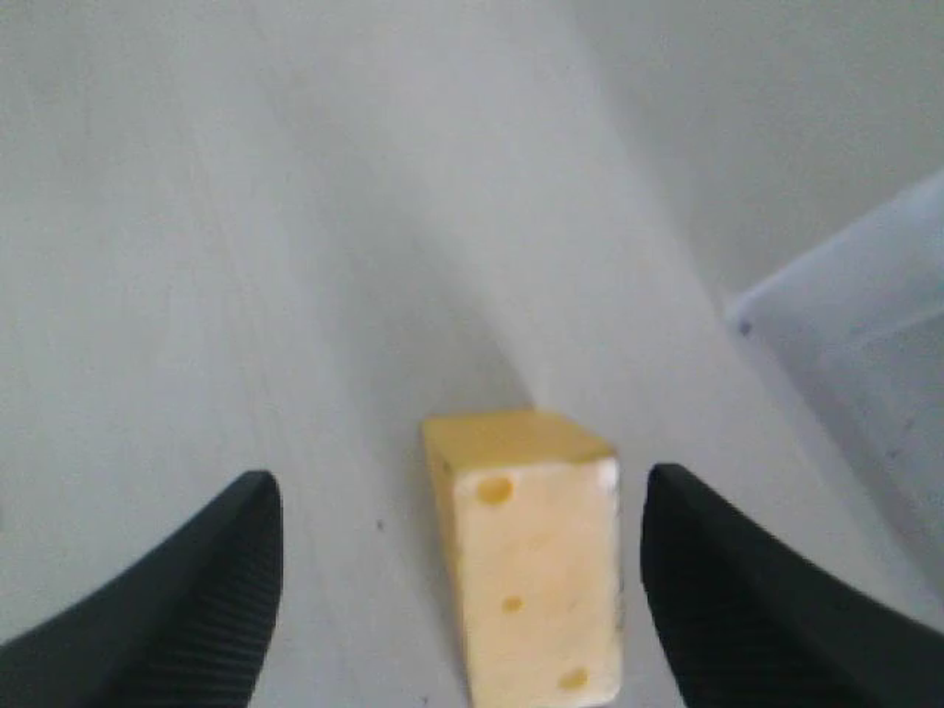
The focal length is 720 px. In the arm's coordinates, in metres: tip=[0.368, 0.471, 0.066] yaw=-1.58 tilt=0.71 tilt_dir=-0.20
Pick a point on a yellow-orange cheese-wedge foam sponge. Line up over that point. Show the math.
Yellow-orange cheese-wedge foam sponge: at (539, 589)
Where the gripper would land: (423, 533)
Gap right in the image ≈ 0.018 m
Gap up in the image ≈ -0.012 m
Image right, in the arm's axes = (cos(yaw), sin(yaw)) = (cos(-1.58), sin(-1.58)) = (-0.009, -1.000)
Image up, in the arm's axes = (-sin(yaw), cos(yaw)) = (1.000, -0.009)
Move = gap right × image right + gap up × image up = 0.018 × (-0.009, -1.000) + (-0.012) × (1.000, -0.009) = (-0.012, -0.018) m
Goal = tip + move = (0.368, 0.471) + (-0.012, -0.018) = (0.356, 0.453) m
Length of the move = √((-0.012)² + (-0.018)²) = 0.022 m
Lined up before moving (within 0.02 m)? 0.022 ≥ 0.02, so no
